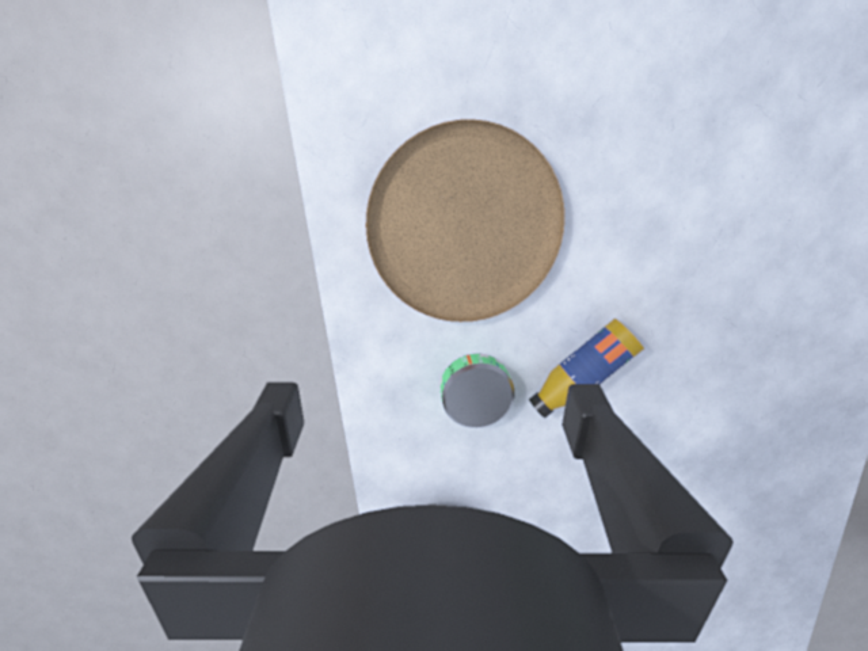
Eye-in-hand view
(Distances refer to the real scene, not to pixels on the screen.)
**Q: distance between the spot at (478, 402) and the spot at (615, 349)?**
around 16.2 cm

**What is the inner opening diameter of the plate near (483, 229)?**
around 20.1 cm

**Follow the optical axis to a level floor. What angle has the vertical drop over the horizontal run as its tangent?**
around 69 deg

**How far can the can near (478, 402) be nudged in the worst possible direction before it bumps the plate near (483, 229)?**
around 4.7 cm

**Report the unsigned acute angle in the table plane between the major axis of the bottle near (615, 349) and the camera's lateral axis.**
around 44 deg

